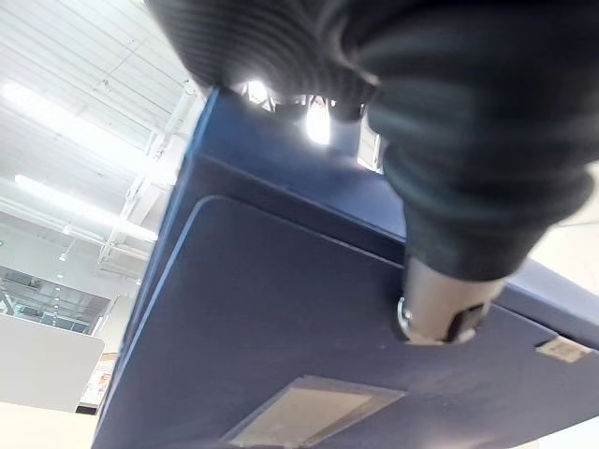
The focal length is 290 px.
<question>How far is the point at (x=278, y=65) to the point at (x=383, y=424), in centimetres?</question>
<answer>17.6</answer>
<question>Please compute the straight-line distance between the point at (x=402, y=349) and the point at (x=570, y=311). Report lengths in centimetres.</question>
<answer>6.4</answer>
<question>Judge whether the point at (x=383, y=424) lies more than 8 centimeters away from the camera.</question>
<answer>yes</answer>
